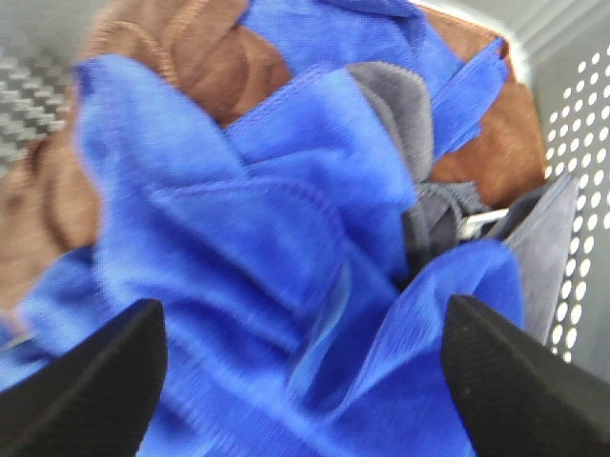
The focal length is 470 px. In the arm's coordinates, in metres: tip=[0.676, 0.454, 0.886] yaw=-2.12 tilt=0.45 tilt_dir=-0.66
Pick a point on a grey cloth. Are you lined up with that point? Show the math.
Grey cloth: at (405, 105)
Going straight down, the gripper lands at: (292, 305)
Gap right in the picture ≈ 0.060 m
Gap up in the picture ≈ 0.095 m
Picture right, in the arm's axes = (cos(yaw), sin(yaw)) = (cos(-2.12), sin(-2.12)) = (-0.522, -0.853)
Picture up, in the arm's axes = (-sin(yaw), cos(yaw)) = (0.853, -0.522)
Move = gap right · picture right + gap up · picture up = 0.060 · (-0.522, -0.853) + 0.095 · (0.853, -0.522) = (0.050, -0.101) m
Target = tip + move = (0.676, 0.454) + (0.050, -0.101) = (0.726, 0.353) m
Length of the move = √(0.050² + (-0.101)²) = 0.113 m
Lined up (within 0.02 m)? 0.113 ≥ 0.02, so no
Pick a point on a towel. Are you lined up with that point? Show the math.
Towel: at (285, 239)
Going straight down, the gripper lands at: (292, 305)
Gap right in the picture ≈ -0.003 m
Gap up in the picture ≈ 0.024 m
Picture right, in the arm's axes = (cos(yaw), sin(yaw)) = (cos(-2.12), sin(-2.12)) = (-0.522, -0.853)
Picture up, in the arm's axes = (-sin(yaw), cos(yaw)) = (0.853, -0.522)
Move = gap right · picture right + gap up · picture up = -0.003 · (-0.522, -0.853) + 0.024 · (0.853, -0.522) = (0.022, -0.010) m
Target = tip + move = (0.676, 0.454) + (0.022, -0.010) = (0.698, 0.444) m
Length of the move = √(0.022² + (-0.010)²) = 0.024 m
Lined up (within 0.02 m)? 0.024 ≥ 0.02, so no
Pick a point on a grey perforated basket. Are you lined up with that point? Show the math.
Grey perforated basket: at (581, 144)
Going straight down, the gripper lands at: (292, 305)
Gap right in the picture ≈ 0.140 m
Gap up in the picture ≈ 0.073 m
Picture right, in the arm's axes = (cos(yaw), sin(yaw)) = (cos(-2.12), sin(-2.12)) = (-0.522, -0.853)
Picture up, in the arm's axes = (-sin(yaw), cos(yaw)) = (0.853, -0.522)
Move = gap right · picture right + gap up · picture up = 0.140 · (-0.522, -0.853) + 0.073 · (0.853, -0.522) = (-0.011, -0.158) m
Target = tip + move = (0.676, 0.454) + (-0.011, -0.158) = (0.665, 0.296) m
Length of the move = √((-0.011)² + (-0.158)²) = 0.158 m
Lined up (within 0.02 m)? 0.158 ≥ 0.02, so no
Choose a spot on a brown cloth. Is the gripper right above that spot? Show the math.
Brown cloth: at (192, 48)
Going straight down, the gripper lands at: (292, 305)
Gap right in the picture ≈ -0.048 m
Gap up in the picture ≈ 0.118 m
Picture right, in the arm's axes = (cos(yaw), sin(yaw)) = (cos(-2.12), sin(-2.12)) = (-0.522, -0.853)
Picture up, in the arm's axes = (-sin(yaw), cos(yaw)) = (0.853, -0.522)
Move = gap right · picture right + gap up · picture up = -0.048 · (-0.522, -0.853) + 0.118 · (0.853, -0.522) = (0.126, -0.021) m
Target = tip + move = (0.676, 0.454) + (0.126, -0.021) = (0.802, 0.433) m
Length of the move = √(0.126² + (-0.021)²) = 0.128 m
Lined up (within 0.02 m)? 0.128 ≥ 0.02, so no
